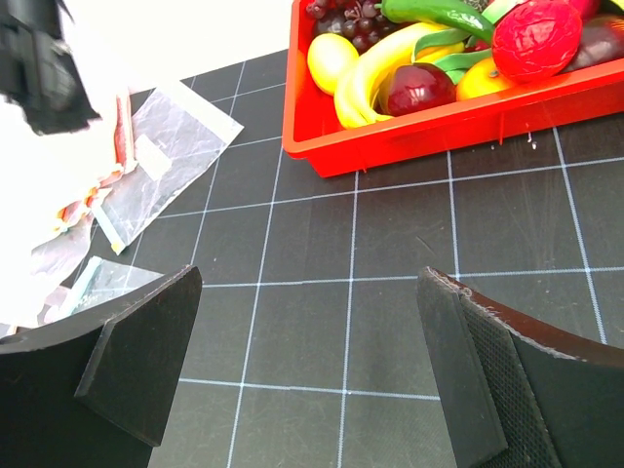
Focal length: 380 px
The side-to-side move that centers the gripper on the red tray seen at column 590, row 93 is 25 cm to the right.
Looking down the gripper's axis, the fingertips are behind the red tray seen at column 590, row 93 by 23 cm.
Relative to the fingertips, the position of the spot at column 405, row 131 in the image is higher.
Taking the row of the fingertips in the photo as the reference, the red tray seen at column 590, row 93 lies above it.
